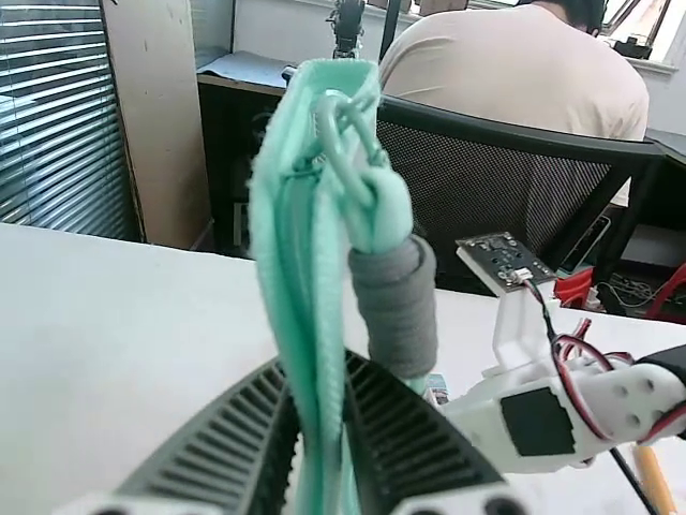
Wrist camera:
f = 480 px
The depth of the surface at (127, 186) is 107.9cm.
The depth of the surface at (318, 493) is 11.2cm.
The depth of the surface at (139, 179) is 106.1cm.
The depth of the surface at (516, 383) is 22.3cm.
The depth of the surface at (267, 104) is 151.5cm.
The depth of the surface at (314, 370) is 11.0cm.
